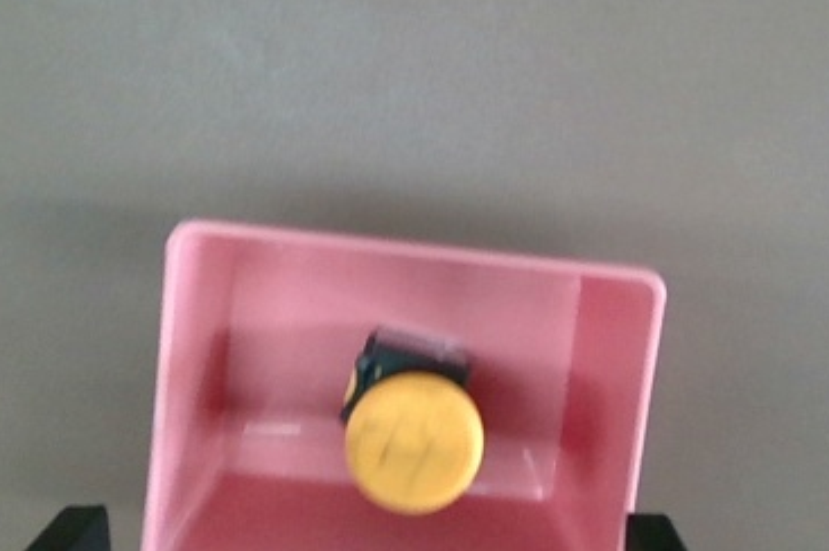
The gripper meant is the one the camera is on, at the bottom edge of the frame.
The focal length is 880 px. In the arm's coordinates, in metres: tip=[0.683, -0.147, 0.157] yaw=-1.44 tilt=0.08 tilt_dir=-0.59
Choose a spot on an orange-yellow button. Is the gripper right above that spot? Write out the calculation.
Orange-yellow button: pixel (412, 443)
Going straight down, the gripper lands at: (376, 413)
Gap right in the picture ≈ 0.010 m
Gap up in the picture ≈ -0.008 m
Picture right, in the arm's axes = (cos(yaw), sin(yaw)) = (cos(-1.44), sin(-1.44)) = (0.130, -0.991)
Picture up, in the arm's axes = (-sin(yaw), cos(yaw)) = (0.991, 0.130)
Move = gap right × picture right + gap up × picture up = 0.010 × (0.130, -0.991) + (-0.008) × (0.991, 0.130) = (-0.007, -0.011) m
New position = tip + move = (0.683, -0.147) + (-0.007, -0.011) = (0.676, -0.158) m
Distance to move = √((-0.007)² + (-0.011)²) = 0.013 m
Lined up (within 0.02 m)? 0.013 < 0.02, so yes
